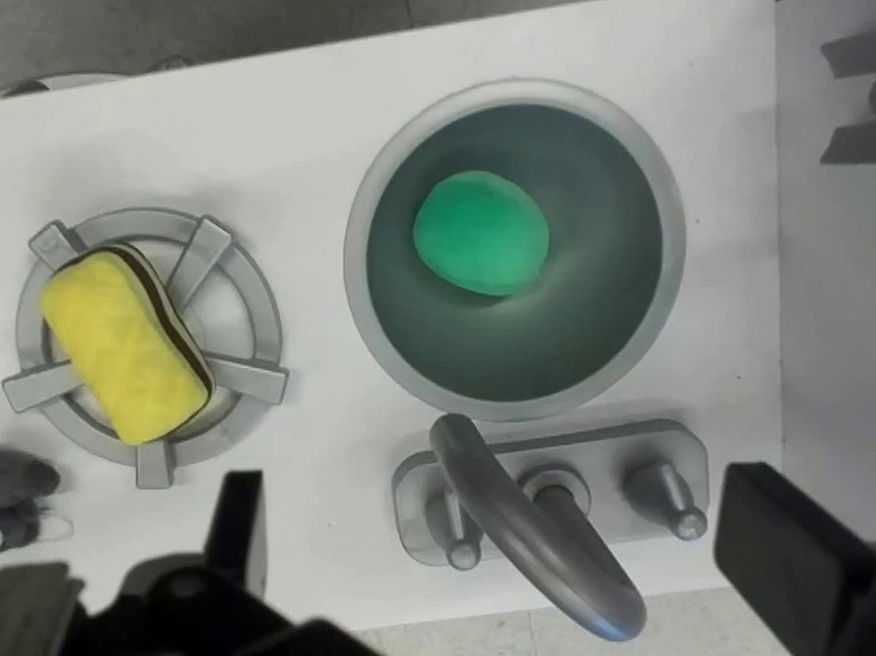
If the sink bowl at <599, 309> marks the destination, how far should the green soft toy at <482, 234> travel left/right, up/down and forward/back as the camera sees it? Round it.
6 centimeters right; 4 centimeters down; 0 centimeters forward
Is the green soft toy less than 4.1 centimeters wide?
No
